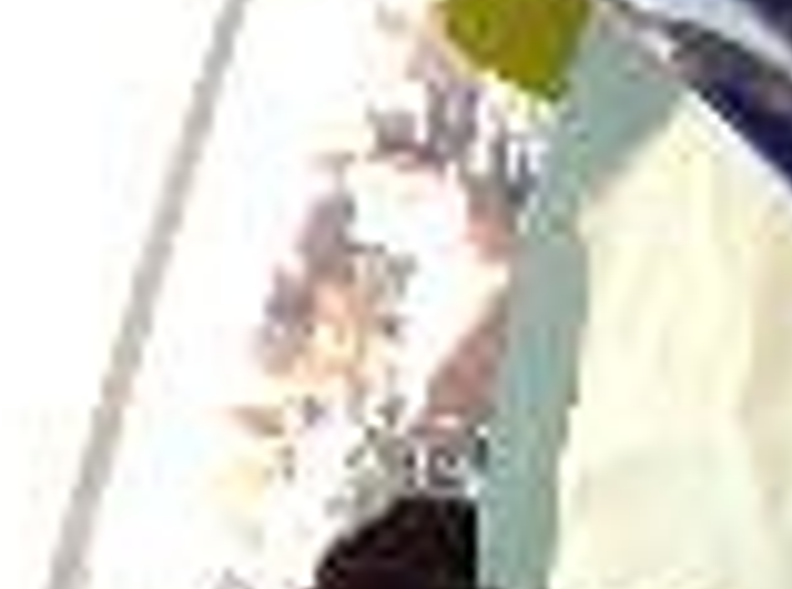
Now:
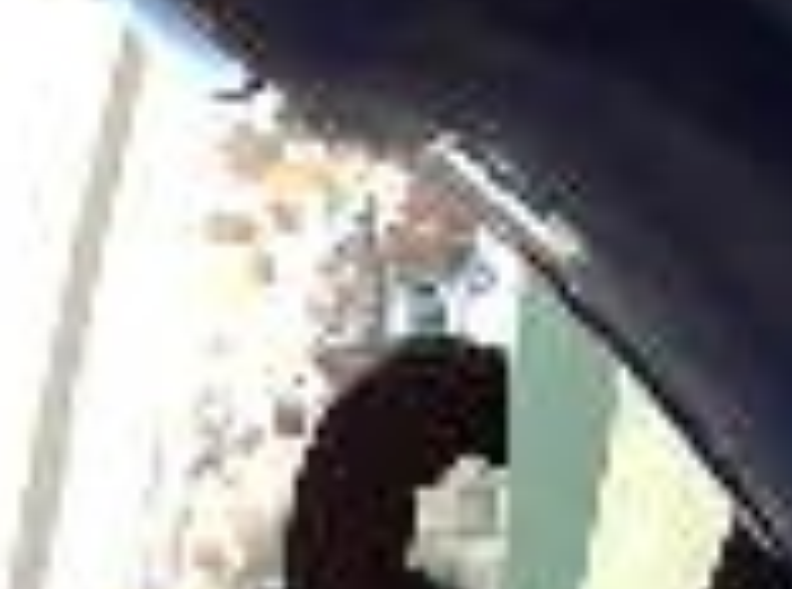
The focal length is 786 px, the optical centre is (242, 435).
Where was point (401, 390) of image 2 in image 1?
[402, 553]
